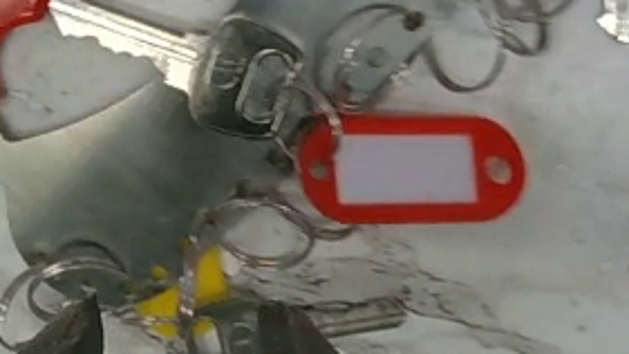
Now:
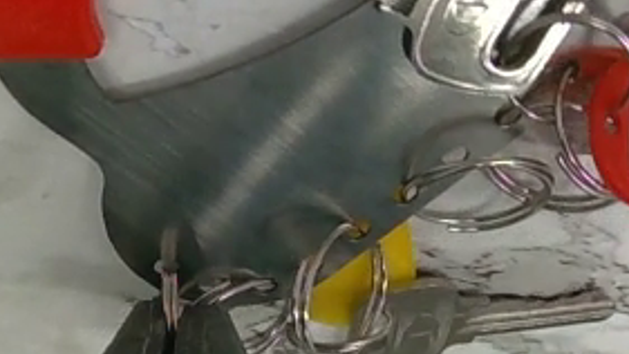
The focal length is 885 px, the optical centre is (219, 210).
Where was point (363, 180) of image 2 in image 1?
[187, 198]
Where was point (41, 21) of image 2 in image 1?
out of view
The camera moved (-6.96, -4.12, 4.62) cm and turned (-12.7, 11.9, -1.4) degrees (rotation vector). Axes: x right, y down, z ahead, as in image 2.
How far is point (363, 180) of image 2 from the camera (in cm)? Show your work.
Match in image 1: (187, 198)
Lens distortion: small
With the camera's turn undone = (187, 198) rotated by (12.7, -11.9, 1.4) degrees = (-3, -9)
Disparity in x = -3 - 363 = -366 px
Pixels from centre = -3 - 219 = -222 px
Depth = (focal length × move right - pixels from centre × move ahead) / disparity = (885 × (-6.96) - (-222) × 4.62) / (-366) = (-6159.6 - (-1025.64)) / (-366) = -5133.96 / (-366) = 14.0 cm
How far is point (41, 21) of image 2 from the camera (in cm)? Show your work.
Match in image 1: out of view, so can't triangulate
Estimated depth ≈ 11.7 cm
